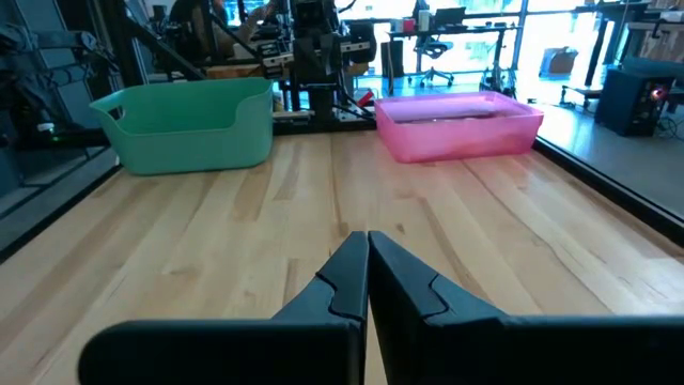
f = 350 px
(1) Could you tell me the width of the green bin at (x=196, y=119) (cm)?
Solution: 25.1cm
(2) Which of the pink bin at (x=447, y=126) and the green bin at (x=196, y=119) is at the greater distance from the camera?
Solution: the green bin
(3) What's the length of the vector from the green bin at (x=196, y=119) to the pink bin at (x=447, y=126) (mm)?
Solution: 476mm
